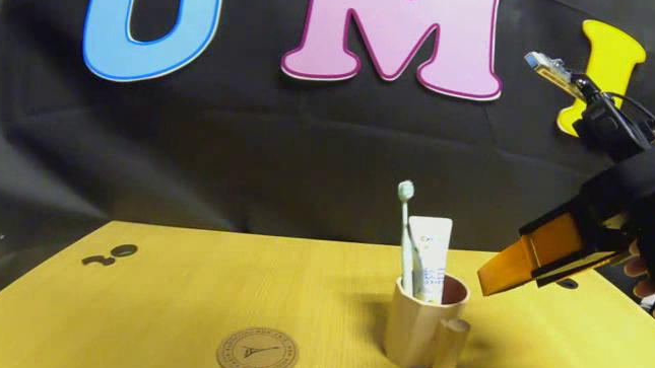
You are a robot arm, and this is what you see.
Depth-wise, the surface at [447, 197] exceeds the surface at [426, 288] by 11 inches.
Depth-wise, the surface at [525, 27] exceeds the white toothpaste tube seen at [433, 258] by 5 inches.
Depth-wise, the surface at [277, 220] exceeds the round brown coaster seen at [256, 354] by 13 inches.
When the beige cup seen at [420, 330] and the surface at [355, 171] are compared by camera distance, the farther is the surface at [355, 171].
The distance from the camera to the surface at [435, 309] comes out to 10 inches.
